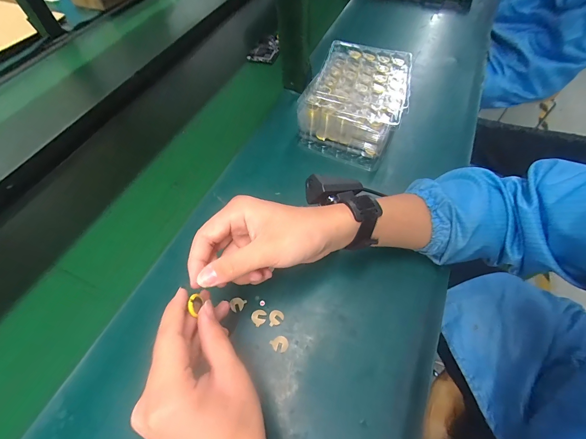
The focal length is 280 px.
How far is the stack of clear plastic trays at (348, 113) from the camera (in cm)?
48.7
